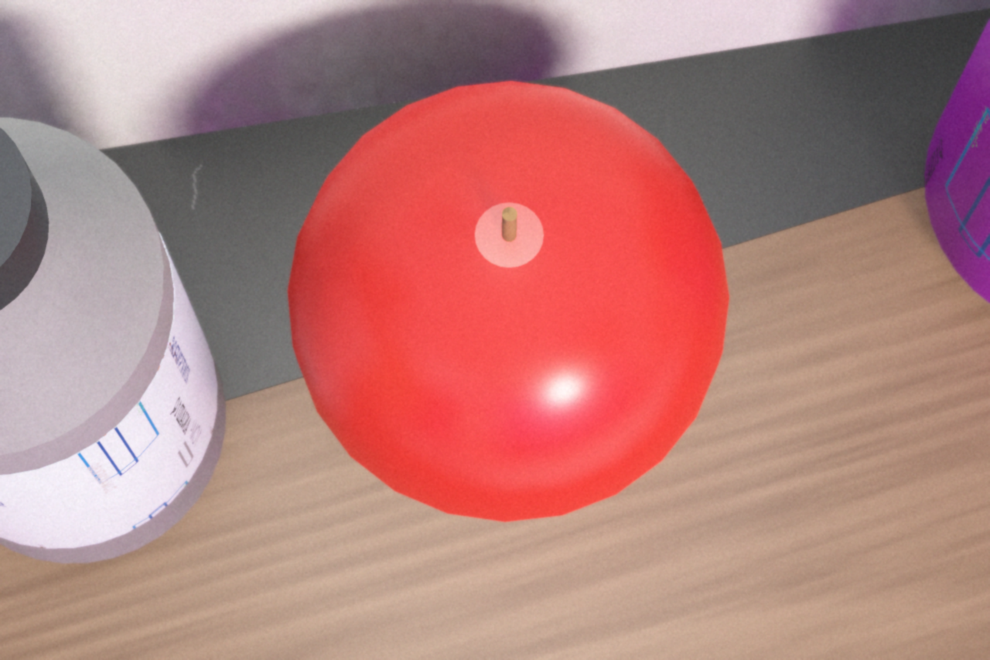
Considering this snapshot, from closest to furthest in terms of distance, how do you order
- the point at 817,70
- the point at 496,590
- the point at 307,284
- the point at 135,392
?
the point at 135,392
the point at 307,284
the point at 496,590
the point at 817,70

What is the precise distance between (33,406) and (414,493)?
79 mm

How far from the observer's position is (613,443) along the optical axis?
37.8 cm

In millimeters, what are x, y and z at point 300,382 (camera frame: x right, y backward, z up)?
(-38, -438, -10)

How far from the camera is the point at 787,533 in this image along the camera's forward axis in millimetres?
429

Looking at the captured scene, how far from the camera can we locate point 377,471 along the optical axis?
39.3 cm

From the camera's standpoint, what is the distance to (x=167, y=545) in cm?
42.8

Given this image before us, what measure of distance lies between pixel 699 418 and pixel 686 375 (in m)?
0.055

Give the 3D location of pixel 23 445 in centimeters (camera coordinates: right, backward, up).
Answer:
(-7.3, -34.5, -1.8)

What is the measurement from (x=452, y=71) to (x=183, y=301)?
0.301ft

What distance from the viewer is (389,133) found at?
387mm

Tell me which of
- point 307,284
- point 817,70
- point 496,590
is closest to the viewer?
point 307,284

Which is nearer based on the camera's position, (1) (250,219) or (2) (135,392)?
(2) (135,392)

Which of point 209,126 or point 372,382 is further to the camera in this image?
point 209,126

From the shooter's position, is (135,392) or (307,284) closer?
(135,392)

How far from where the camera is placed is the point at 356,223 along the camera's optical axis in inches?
14.87

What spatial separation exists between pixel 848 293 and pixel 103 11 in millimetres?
156

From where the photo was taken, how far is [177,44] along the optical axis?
41.1 centimetres

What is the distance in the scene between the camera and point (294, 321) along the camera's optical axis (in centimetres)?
39.3

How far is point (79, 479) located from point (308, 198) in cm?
9.9

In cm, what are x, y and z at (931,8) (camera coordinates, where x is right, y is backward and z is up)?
(8.9, -45.6, 6.6)

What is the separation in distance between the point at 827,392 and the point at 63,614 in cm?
15.4

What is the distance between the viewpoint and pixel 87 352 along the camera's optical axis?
34.1 centimetres
